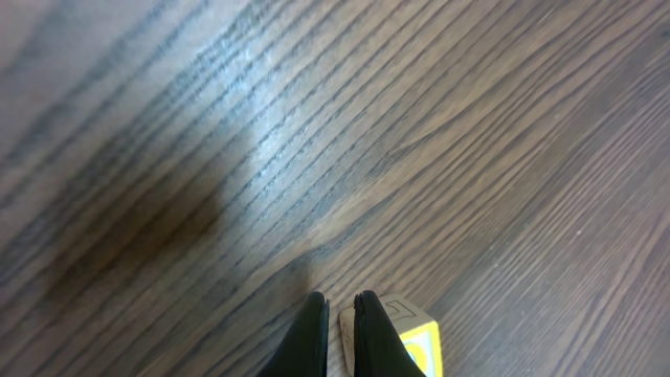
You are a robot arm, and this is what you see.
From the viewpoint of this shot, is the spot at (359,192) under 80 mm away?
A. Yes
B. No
B. No
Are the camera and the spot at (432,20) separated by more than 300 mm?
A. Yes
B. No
B. No
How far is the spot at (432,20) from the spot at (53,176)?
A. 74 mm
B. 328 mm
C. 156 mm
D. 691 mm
C. 156 mm
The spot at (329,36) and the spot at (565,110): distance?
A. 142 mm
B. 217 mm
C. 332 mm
A. 142 mm
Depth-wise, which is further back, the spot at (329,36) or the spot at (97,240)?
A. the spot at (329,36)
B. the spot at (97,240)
A. the spot at (329,36)
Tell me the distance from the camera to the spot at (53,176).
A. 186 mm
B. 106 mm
B. 106 mm
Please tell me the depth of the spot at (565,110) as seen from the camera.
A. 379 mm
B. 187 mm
B. 187 mm
